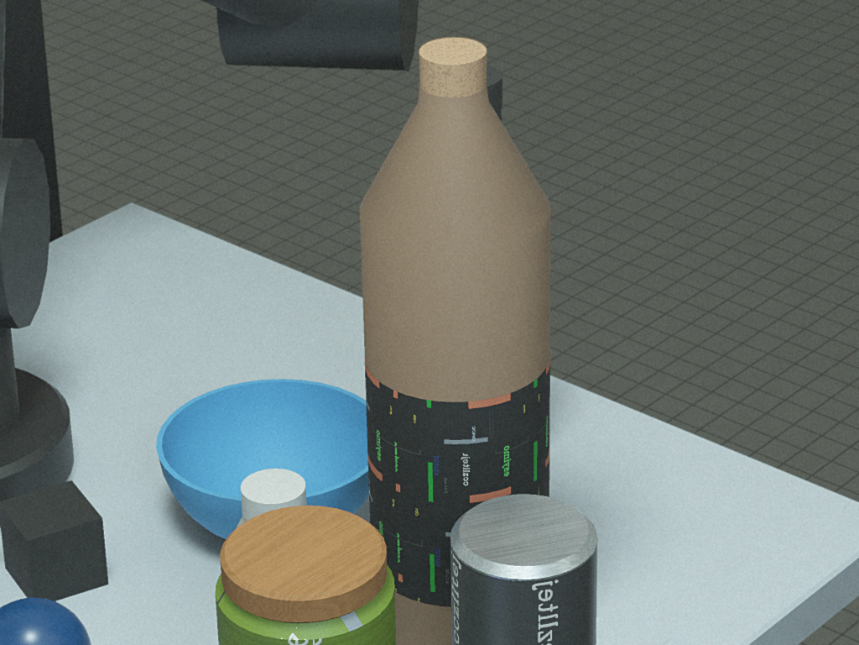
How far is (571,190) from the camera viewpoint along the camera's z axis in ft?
12.013

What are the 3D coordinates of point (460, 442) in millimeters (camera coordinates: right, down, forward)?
(15, 55, 1276)

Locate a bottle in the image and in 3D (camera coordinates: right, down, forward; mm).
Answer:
(451,330), at (10, 4, 1246)

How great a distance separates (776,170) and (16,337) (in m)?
2.193

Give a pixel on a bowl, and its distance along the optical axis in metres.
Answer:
(265,439), 1.493 metres

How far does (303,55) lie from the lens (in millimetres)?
1627

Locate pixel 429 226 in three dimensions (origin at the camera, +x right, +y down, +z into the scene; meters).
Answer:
(0.000, -0.043, 1.228)

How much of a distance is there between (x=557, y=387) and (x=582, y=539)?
1.174ft

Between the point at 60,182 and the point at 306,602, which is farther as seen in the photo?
the point at 60,182

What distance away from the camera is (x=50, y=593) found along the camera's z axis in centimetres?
139.7

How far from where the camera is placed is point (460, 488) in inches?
50.71

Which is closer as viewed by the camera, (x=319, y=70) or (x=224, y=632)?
(x=224, y=632)

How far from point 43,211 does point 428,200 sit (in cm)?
31.0

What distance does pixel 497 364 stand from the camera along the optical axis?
1260 mm

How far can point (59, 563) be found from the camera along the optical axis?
139.1 centimetres

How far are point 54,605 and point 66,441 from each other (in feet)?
0.639

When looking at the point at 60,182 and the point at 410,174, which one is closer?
the point at 410,174

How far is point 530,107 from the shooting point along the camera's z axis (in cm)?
388.8

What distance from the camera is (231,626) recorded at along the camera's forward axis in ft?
3.873
